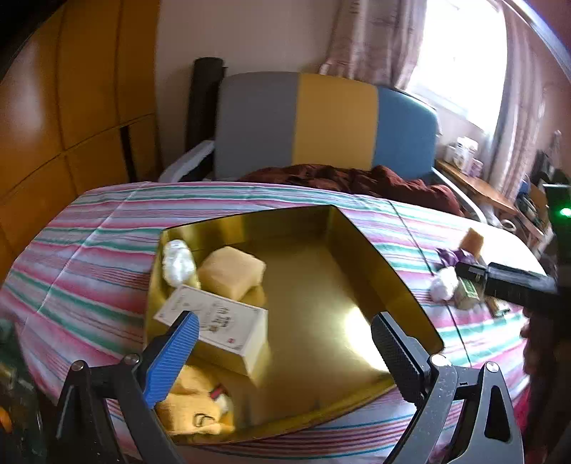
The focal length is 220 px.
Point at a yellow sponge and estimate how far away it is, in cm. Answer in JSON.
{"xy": [228, 273], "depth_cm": 25.2}
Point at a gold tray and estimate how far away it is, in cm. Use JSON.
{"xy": [328, 281], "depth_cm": 29.6}
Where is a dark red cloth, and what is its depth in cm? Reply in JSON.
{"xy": [379, 182], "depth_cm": 77.4}
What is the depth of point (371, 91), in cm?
78.0
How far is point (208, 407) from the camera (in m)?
0.13
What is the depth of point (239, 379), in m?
0.19
